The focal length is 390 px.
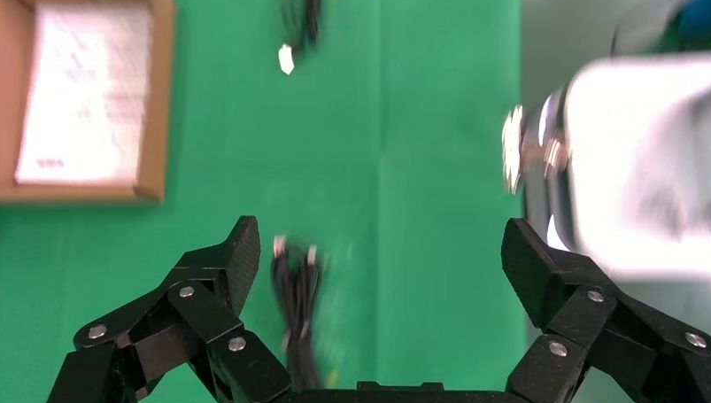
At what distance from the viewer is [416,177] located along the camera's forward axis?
15.58 inches

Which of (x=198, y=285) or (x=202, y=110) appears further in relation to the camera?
(x=202, y=110)

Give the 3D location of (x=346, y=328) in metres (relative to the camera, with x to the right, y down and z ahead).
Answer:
(-0.009, 0.126, 0.381)

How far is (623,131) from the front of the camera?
392 mm

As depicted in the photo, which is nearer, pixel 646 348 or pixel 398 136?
pixel 646 348

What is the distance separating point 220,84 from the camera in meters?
0.42

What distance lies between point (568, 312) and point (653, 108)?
0.41 metres

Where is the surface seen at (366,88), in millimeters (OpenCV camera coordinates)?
(11, -120, 410)

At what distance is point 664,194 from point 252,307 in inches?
17.01

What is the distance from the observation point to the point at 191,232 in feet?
1.31

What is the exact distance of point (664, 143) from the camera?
0.39 m

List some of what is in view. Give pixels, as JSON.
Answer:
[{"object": "data cable", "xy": [297, 298]}]

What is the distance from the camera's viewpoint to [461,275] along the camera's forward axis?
0.38 m

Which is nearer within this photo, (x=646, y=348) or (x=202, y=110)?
(x=646, y=348)

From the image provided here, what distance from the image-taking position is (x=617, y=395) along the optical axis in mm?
365

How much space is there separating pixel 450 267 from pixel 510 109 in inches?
6.94

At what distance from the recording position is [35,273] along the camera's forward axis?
401 millimetres

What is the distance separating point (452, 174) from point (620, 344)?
30.5 centimetres
